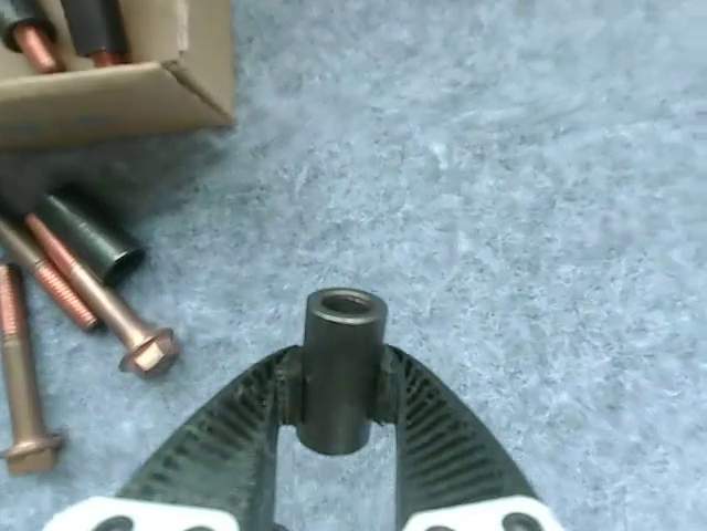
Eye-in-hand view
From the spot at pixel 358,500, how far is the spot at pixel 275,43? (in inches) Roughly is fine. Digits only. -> 6
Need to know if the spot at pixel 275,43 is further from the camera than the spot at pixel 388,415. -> Yes.
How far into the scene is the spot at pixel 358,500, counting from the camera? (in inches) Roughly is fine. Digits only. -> 7
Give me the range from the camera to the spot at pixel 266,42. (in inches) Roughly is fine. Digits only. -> 7
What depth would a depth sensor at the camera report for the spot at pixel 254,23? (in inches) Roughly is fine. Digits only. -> 7
